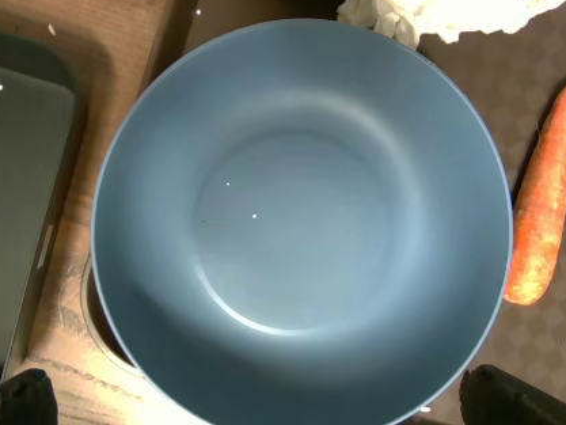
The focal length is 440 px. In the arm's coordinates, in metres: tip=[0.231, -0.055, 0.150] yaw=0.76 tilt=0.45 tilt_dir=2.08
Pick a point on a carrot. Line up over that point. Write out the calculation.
Carrot: at (543, 196)
Spot straight below the gripper: (222, 289)
Offset right in the picture ≈ 0.177 m
Offset up in the picture ≈ 0.054 m
Picture right, in the arm's axes = (cos(yaw), sin(yaw)) = (cos(0.76), sin(0.76)) = (0.725, 0.689)
Picture up, in the arm's axes = (-sin(yaw), cos(yaw)) = (-0.689, 0.725)
Move = offset right × picture right + offset up × picture up = 0.177 × (0.725, 0.689) + 0.054 × (-0.689, 0.725) = (0.091, 0.161) m
New position = tip + move = (0.231, -0.055) + (0.091, 0.161) = (0.322, 0.106) m
Length of the move = √(0.091² + 0.161²) = 0.185 m
Lined up to begin with (within 0.02 m)? 0.185 ≥ 0.02, so no
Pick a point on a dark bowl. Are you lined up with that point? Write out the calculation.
Dark bowl: at (302, 209)
Spot straight below the gripper: (222, 289)
Offset right in the picture ≈ 0.045 m
Offset up in the picture ≈ 0.046 m
Picture right, in the arm's axes = (cos(yaw), sin(yaw)) = (cos(0.76), sin(0.76)) = (0.725, 0.689)
Picture up, in the arm's axes = (-sin(yaw), cos(yaw)) = (-0.689, 0.725)
Move = offset right × picture right + offset up × picture up = 0.045 × (0.725, 0.689) + 0.046 × (-0.689, 0.725) = (0.001, 0.064) m
New position = tip + move = (0.231, -0.055) + (0.001, 0.064) = (0.232, 0.009) m
Length of the move = √(0.001² + 0.064²) = 0.064 m
Lined up (within 0.02 m)? 0.064 ≥ 0.02, so no
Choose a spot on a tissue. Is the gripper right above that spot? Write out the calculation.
Tissue: at (405, 15)
Spot straight below the gripper: (222, 289)
Offset right in the picture ≈ 0.096 m
Offset up in the picture ≈ 0.149 m
Picture right, in the arm's axes = (cos(yaw), sin(yaw)) = (cos(0.76), sin(0.76)) = (0.725, 0.689)
Picture up, in the arm's axes = (-sin(yaw), cos(yaw)) = (-0.689, 0.725)
Move = offset right × picture right + offset up × picture up = 0.096 × (0.725, 0.689) + 0.149 × (-0.689, 0.725) = (-0.033, 0.174) m
New position = tip + move = (0.231, -0.055) + (-0.033, 0.174) = (0.198, 0.119) m
Length of the move = √((-0.033)² + 0.174²) = 0.177 m
Lined up (within 0.02 m)? 0.177 ≥ 0.02, so no
